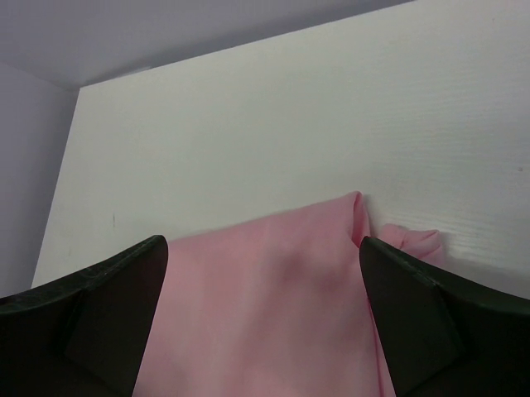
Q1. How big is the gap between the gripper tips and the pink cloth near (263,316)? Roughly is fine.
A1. 10cm in a straight line.

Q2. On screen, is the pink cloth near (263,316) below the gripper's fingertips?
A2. Yes.

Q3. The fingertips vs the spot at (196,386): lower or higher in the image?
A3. The fingertips are higher in the image.

